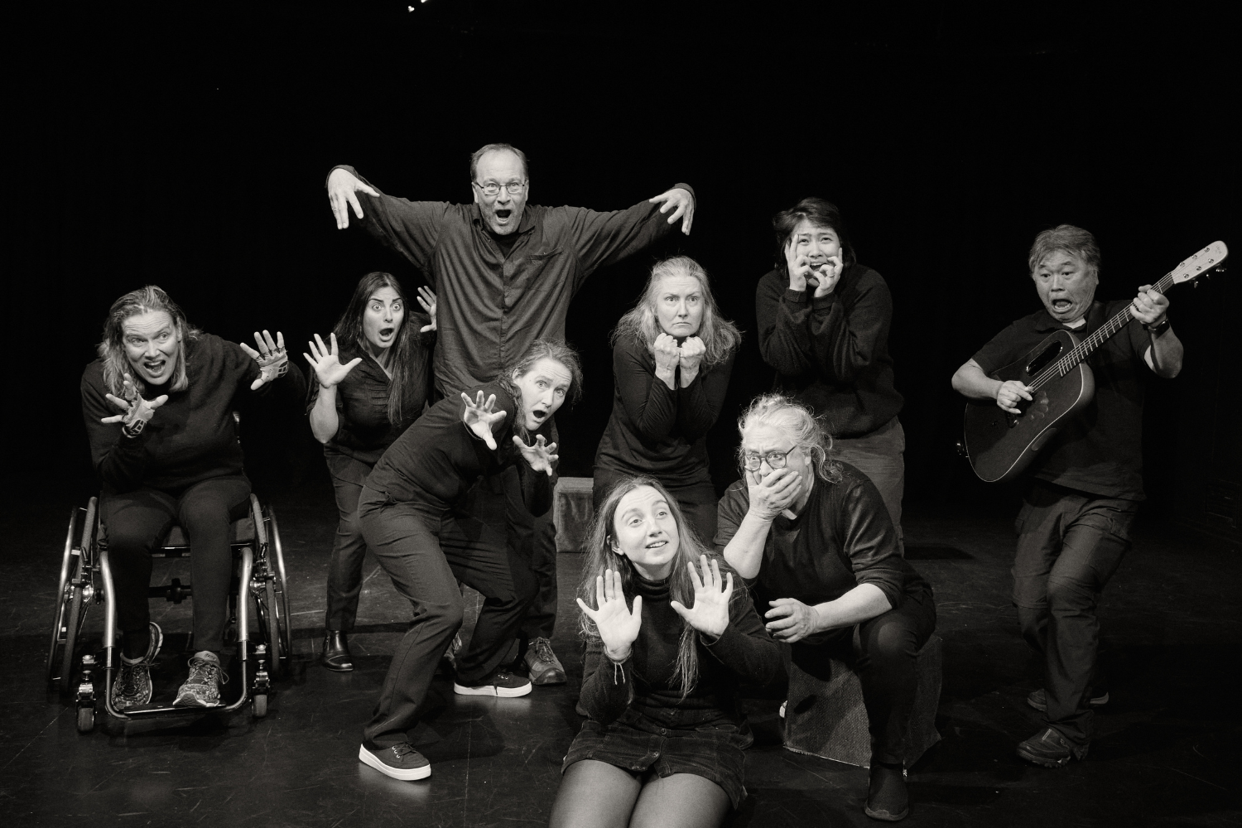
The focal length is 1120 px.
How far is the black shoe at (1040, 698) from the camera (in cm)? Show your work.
Edge pixels: (1026, 698), (1108, 703)
Real size across the view ≈ 26.0 cm
Size in the image = sqrt((1108 - 1026)^2 + (703 - 698)^2) = 82 px
Distance from the camera = focal length * real size / size in the image = 1120 * 26.0 / 82 = 355.1 cm
